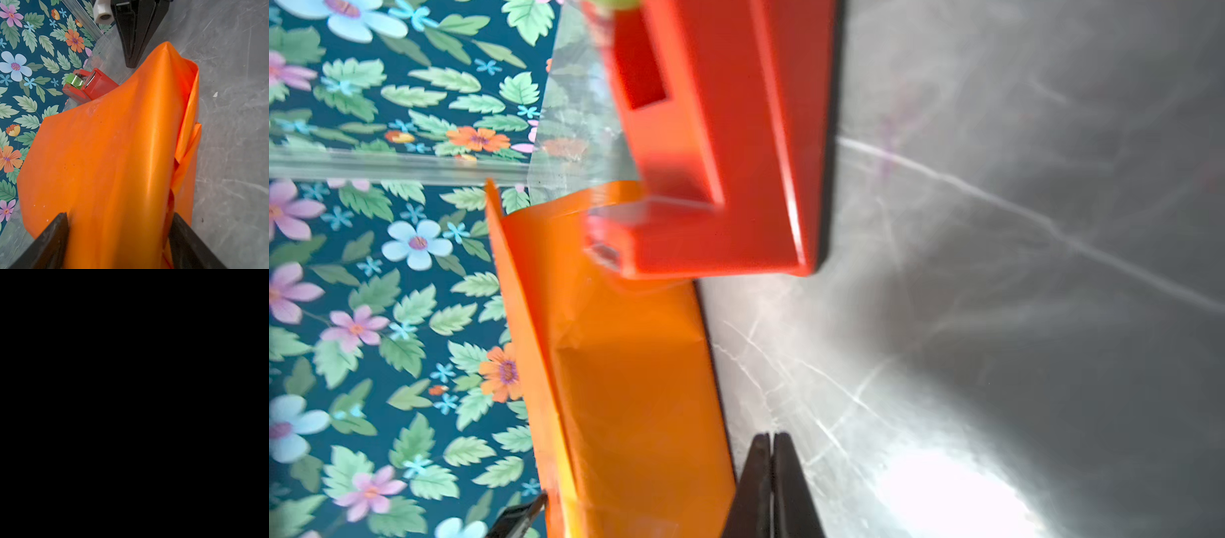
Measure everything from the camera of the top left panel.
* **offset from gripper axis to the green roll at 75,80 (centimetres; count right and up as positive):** [-8.8, 4.6]
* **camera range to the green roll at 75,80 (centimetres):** 31.0
